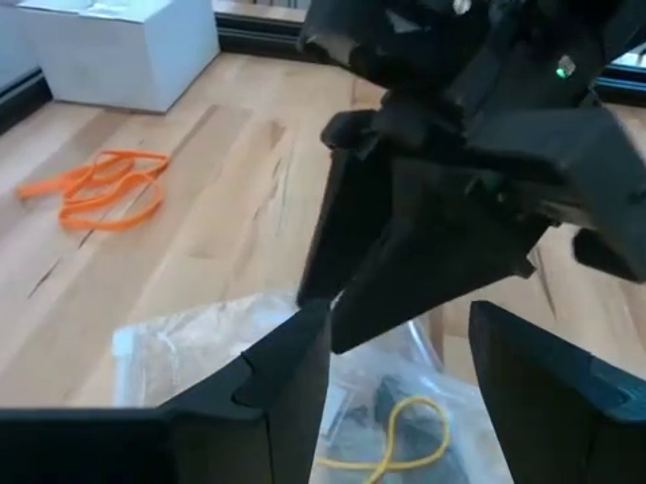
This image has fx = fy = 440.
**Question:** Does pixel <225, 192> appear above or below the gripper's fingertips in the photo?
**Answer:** Pixel <225, 192> appears above the gripper's fingertips in the photo.

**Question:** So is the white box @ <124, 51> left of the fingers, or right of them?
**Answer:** It's left for the white box @ <124, 51>.

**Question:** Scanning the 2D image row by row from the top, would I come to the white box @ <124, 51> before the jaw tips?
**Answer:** Yes.

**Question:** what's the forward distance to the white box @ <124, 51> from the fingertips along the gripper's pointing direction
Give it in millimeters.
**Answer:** 290 millimeters in the pointing direction.

